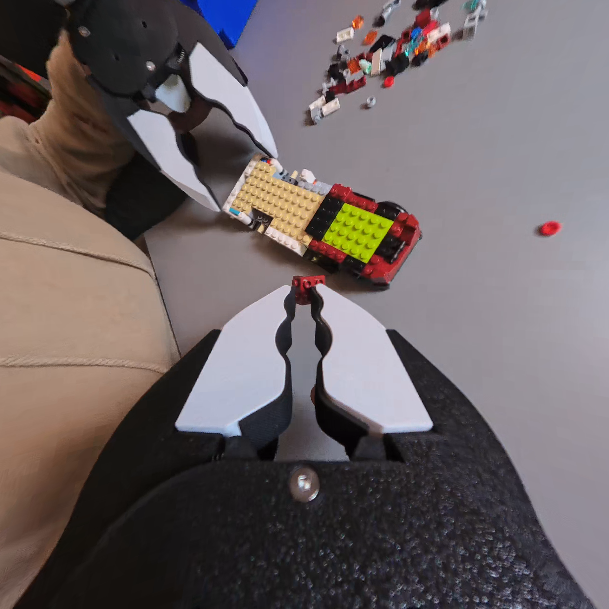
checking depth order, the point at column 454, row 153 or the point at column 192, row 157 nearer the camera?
The point at column 454, row 153.
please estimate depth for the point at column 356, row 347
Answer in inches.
Roughly 3.4 inches.
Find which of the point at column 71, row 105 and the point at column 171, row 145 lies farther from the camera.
I think the point at column 71, row 105.
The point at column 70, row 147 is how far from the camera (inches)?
12.2 inches, roughly.
